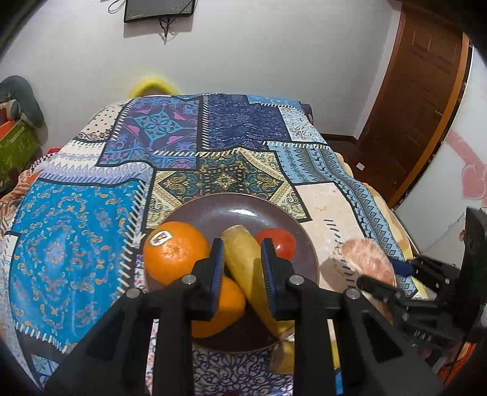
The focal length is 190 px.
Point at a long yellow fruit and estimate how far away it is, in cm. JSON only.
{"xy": [243, 268], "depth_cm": 14.4}
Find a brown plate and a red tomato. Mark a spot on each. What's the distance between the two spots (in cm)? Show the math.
Brown plate: at (231, 203), depth ~ 25.0 cm
Red tomato: at (280, 244), depth ~ 18.1 cm
Difference across the image ~ 6.5 cm
Depth difference = 25.0 - 18.1 = 6.9 cm
Total distance = sqrt(difference across the image**2 + depth difference**2) = sqrt(6.5**2 + 6.9**2) = 9.5 cm
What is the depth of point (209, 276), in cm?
8.1
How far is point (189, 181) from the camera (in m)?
0.29
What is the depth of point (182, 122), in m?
0.40
